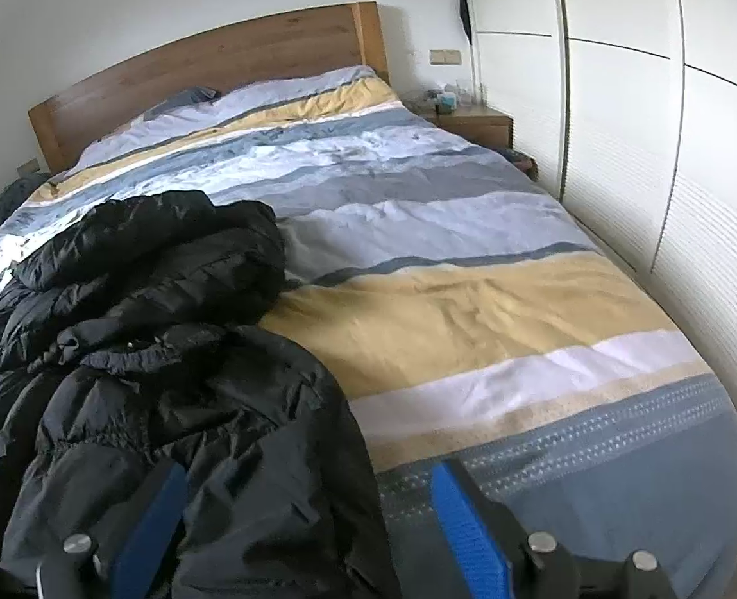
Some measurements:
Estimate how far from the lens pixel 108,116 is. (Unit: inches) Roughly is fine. 61 inches.
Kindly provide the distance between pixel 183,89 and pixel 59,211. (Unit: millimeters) 920 millimeters.
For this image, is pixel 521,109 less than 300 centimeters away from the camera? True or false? True.
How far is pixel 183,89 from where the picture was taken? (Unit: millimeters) 1606 millimeters.
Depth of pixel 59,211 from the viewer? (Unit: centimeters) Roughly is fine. 107 centimeters.
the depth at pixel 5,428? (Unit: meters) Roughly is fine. 0.23 meters.
